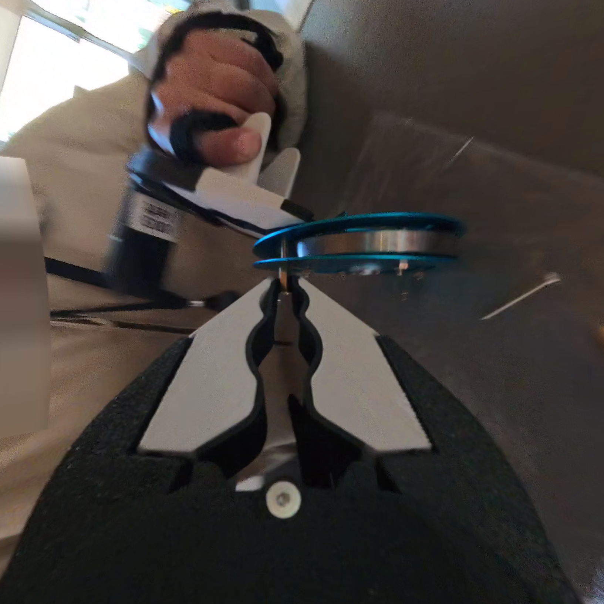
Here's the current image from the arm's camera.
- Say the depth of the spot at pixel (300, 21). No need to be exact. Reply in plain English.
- The camera is separated from the spot at pixel (300, 21) by 15 inches.
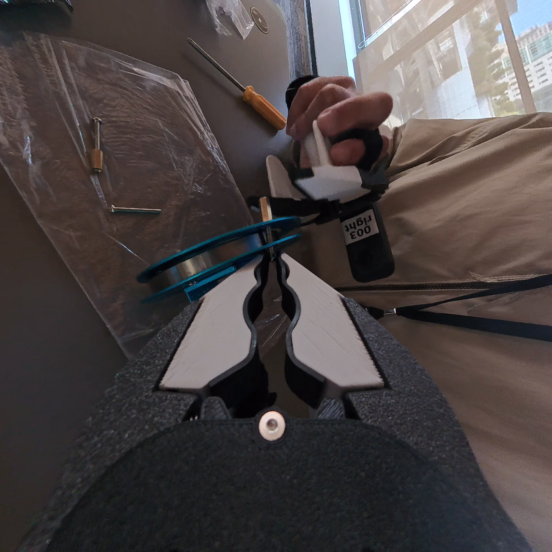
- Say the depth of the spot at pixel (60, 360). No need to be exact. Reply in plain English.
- The camera is separated from the spot at pixel (60, 360) by 6 inches.
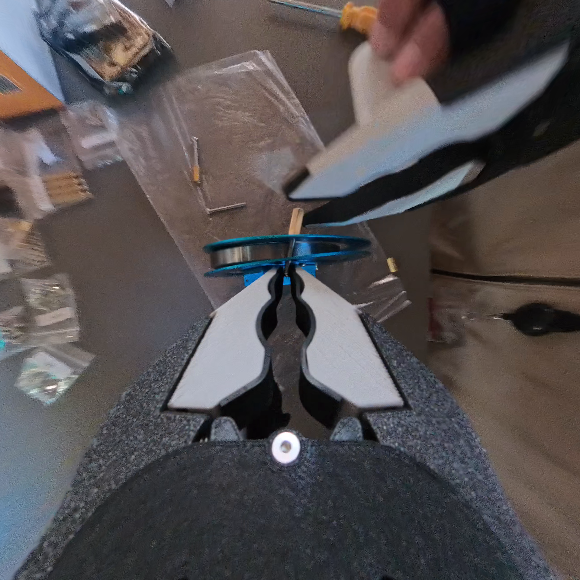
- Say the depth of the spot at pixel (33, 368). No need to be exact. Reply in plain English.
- The camera is separated from the spot at pixel (33, 368) by 9 inches.
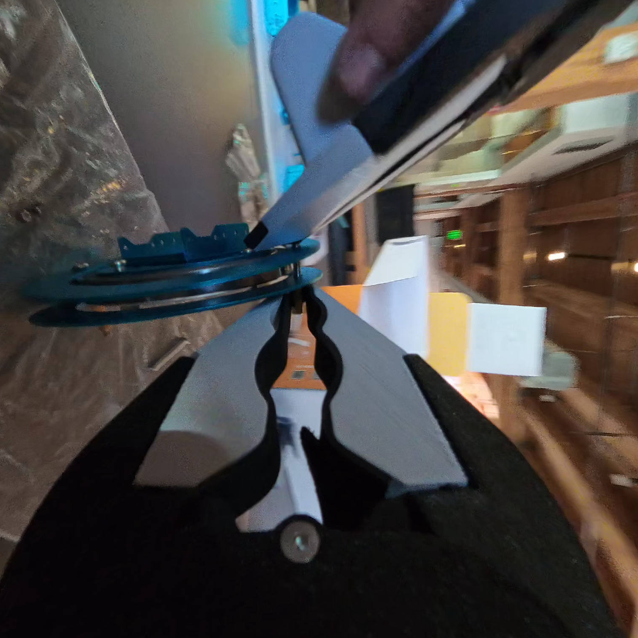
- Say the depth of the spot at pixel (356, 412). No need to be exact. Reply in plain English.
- The camera is separated from the spot at pixel (356, 412) by 3 inches.
